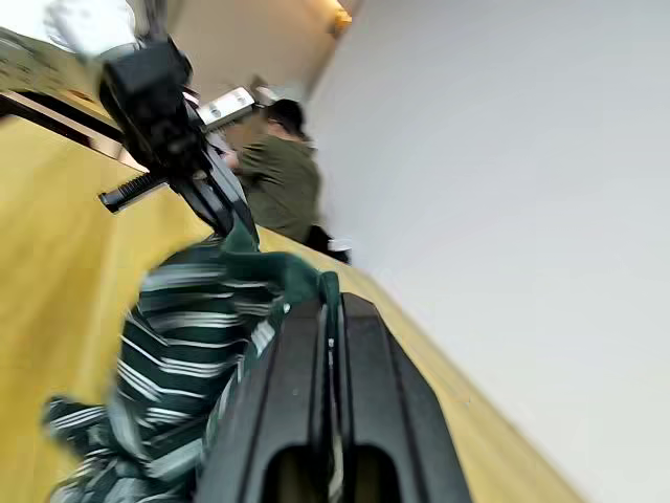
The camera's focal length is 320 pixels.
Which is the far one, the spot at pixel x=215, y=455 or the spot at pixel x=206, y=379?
spot at pixel x=206, y=379
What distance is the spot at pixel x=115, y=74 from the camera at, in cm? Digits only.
21
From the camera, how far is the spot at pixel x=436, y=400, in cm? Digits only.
6
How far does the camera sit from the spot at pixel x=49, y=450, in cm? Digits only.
24
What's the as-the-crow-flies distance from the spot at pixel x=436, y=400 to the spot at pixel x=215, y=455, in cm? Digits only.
4
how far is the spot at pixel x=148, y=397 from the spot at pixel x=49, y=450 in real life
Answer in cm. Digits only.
12
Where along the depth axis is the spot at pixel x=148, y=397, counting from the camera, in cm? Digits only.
20
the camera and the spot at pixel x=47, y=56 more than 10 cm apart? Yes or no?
yes
